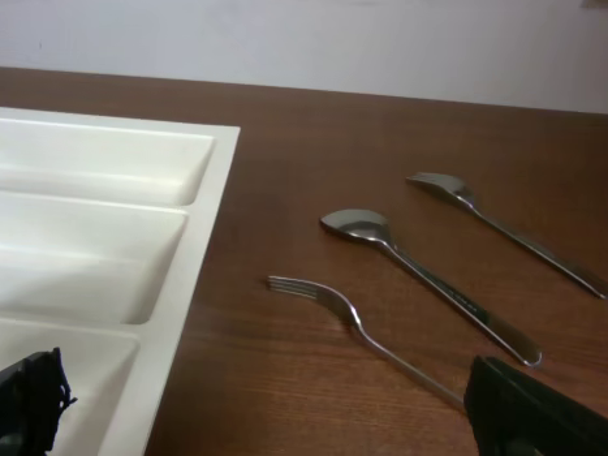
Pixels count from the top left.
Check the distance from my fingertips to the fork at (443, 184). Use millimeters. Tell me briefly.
About 360 mm straight-line.

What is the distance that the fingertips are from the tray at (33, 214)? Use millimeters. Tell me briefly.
Around 273 mm, I'd say.

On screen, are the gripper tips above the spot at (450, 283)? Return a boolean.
False.

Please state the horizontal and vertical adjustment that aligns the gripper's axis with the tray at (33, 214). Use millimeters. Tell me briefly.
You'd move 169 mm to the left and 53 mm down.

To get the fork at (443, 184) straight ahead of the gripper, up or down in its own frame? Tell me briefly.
You'd move down.

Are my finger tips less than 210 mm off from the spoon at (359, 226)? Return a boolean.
False

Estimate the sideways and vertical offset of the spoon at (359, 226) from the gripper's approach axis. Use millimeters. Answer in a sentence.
The gripper should go 80 mm to the right and 79 mm down.

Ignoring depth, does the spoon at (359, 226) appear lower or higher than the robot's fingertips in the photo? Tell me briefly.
The spoon at (359, 226) is higher in the photo.

